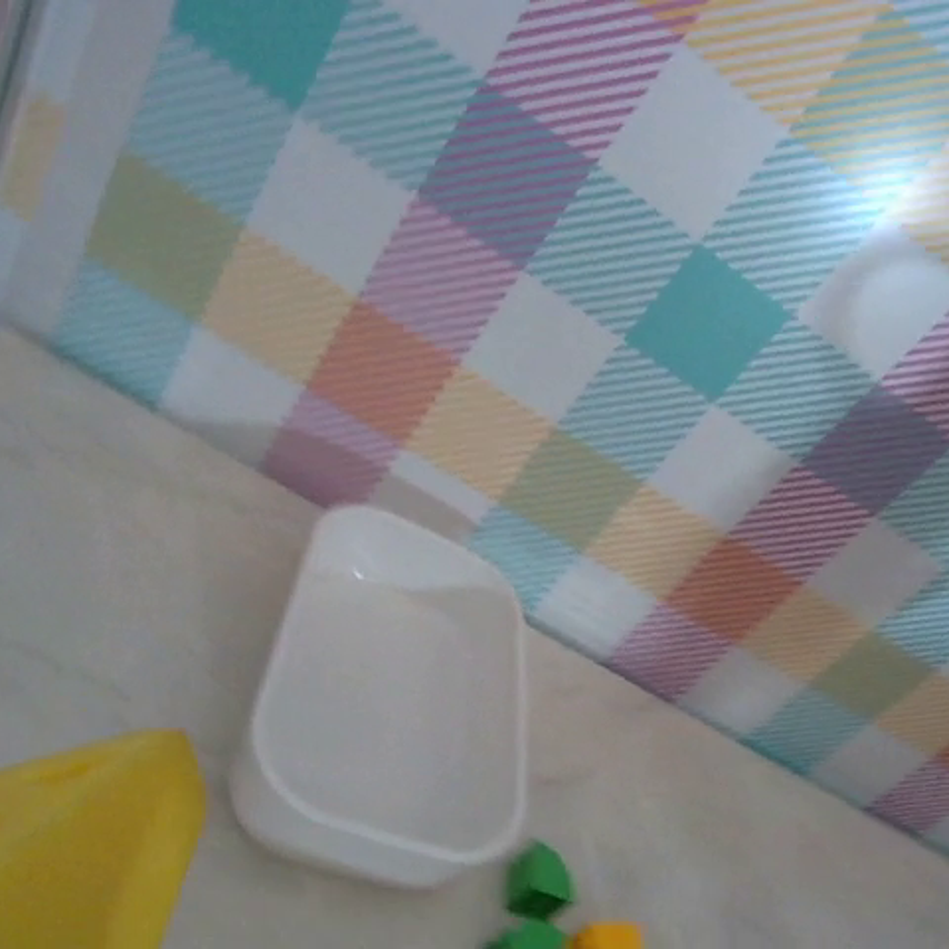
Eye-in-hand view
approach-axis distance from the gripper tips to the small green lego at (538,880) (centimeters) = 24.2
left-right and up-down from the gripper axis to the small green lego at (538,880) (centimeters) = left 2.6, down 34.8
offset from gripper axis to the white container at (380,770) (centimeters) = left 12.6, down 30.4
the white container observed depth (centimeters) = 48.3
